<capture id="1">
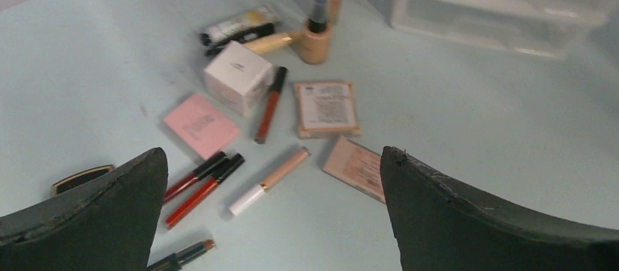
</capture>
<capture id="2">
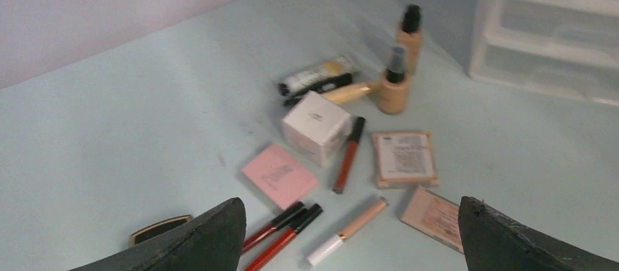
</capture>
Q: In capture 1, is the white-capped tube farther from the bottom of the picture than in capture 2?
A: yes
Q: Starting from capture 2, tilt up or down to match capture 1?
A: down
